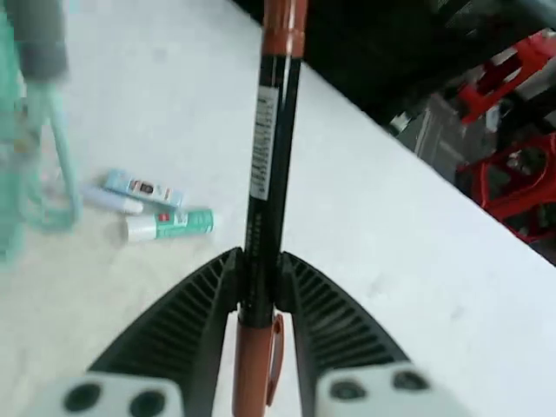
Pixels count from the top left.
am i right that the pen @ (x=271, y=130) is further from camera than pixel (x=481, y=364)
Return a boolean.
False
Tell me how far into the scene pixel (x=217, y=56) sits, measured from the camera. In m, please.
I'd say 0.444 meters.
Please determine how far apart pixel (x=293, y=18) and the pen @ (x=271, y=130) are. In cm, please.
3.3 centimeters or so.
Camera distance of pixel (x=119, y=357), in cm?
About 8.6 centimeters.
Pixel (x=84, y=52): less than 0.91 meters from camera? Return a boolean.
True
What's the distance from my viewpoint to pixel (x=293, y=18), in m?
0.115 meters or so.
